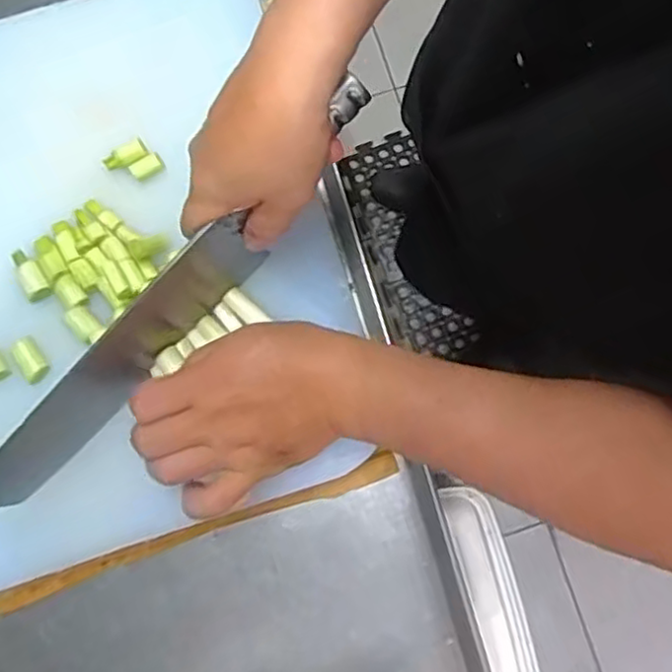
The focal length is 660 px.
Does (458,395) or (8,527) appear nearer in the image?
(458,395)

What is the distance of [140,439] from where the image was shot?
0.407 meters

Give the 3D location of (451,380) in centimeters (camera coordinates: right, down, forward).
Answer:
(6.6, 2.0, 37.2)

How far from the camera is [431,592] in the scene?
455 millimetres

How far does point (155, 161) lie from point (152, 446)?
19.5 cm

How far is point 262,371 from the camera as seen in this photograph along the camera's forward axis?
1.293 ft

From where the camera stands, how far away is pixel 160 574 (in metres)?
0.478

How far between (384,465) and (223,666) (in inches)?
6.26

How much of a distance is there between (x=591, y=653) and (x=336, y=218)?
1094mm

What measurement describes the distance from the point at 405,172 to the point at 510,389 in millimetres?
978

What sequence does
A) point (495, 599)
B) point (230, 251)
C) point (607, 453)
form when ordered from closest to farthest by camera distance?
1. point (607, 453)
2. point (230, 251)
3. point (495, 599)

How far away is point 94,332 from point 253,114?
20.3cm

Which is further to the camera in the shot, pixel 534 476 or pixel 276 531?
pixel 276 531

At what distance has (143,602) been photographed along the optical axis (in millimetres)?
478

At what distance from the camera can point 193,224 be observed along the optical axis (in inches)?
14.74

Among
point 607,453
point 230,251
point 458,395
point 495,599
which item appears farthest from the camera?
point 495,599

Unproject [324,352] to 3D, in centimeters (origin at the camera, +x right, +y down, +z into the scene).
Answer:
(-0.4, 0.5, 39.7)

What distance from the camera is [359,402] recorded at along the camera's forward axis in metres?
0.387

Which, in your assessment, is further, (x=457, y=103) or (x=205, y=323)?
(x=205, y=323)

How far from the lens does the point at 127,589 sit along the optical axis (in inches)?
18.87

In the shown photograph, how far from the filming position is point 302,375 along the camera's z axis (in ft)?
1.291

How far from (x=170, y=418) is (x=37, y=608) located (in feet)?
0.583

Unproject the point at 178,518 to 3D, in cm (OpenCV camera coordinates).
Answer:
(-9.4, 10.6, 44.8)
